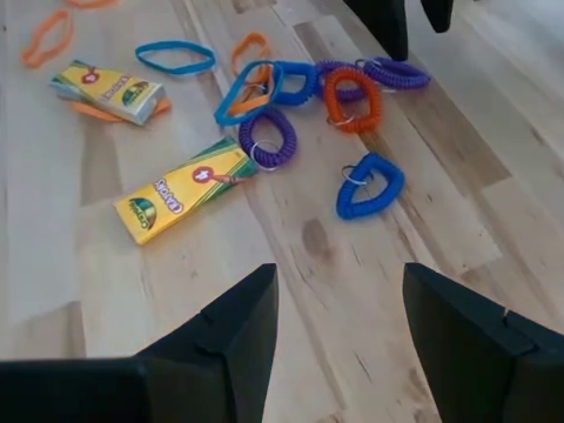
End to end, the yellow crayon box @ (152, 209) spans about 4 inches.
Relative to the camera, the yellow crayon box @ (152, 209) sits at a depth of 10 inches.
